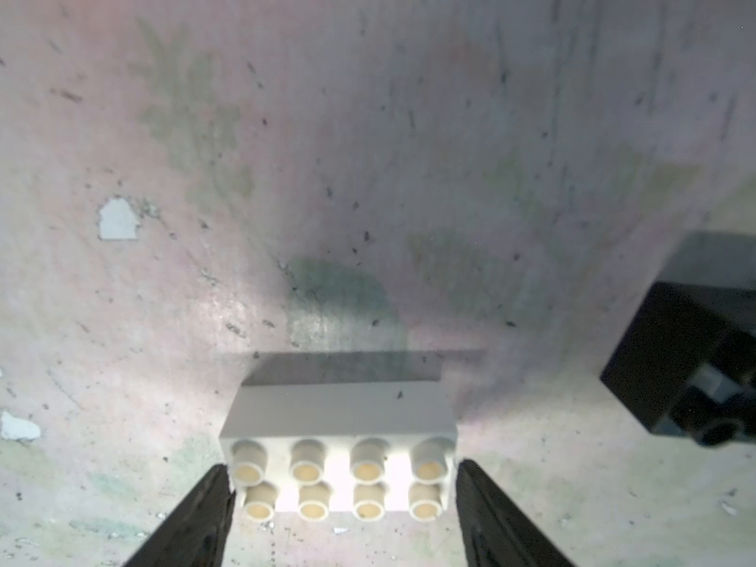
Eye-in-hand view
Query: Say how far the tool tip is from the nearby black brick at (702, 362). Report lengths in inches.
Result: 3.6 inches
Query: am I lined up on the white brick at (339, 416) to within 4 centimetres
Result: yes
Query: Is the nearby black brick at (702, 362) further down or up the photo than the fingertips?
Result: up
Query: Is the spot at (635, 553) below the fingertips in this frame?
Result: yes
